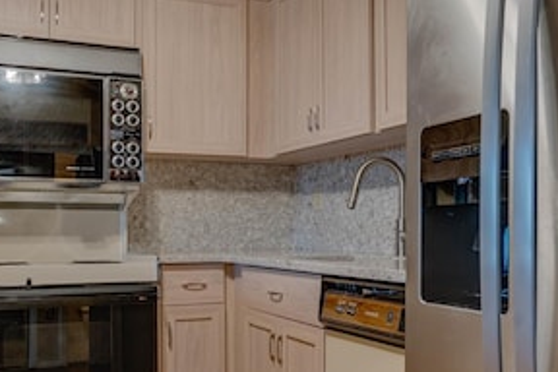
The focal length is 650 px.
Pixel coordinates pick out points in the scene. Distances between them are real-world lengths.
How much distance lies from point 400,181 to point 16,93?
1571 millimetres

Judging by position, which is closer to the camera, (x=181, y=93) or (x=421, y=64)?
(x=421, y=64)

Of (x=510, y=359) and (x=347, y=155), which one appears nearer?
(x=510, y=359)

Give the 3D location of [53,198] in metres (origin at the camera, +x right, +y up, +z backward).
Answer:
(-0.99, -0.06, -2.81)

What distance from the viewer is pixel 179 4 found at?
3084 mm

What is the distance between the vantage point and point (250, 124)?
3.18 meters

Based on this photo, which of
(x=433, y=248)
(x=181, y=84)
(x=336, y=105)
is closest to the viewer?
(x=433, y=248)

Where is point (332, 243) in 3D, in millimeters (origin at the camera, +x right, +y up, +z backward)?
(262, -285, -3184)

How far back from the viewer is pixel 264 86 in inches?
127

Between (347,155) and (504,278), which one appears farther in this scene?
(347,155)

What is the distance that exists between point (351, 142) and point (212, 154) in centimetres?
77

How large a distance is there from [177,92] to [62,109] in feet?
1.89

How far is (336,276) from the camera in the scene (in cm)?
199

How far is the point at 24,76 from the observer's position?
2636mm

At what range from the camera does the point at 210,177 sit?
342 centimetres

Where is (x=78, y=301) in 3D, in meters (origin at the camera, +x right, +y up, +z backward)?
(-0.79, -0.45, -2.49)

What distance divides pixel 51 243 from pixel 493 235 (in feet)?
7.47

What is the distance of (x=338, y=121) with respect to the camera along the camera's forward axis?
259 centimetres

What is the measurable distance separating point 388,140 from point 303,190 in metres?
0.96

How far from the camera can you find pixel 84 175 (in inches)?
106

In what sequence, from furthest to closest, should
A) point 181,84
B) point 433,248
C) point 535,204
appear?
point 181,84, point 433,248, point 535,204

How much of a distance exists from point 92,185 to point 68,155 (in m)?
0.16

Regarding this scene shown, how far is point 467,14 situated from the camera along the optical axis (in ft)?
3.65
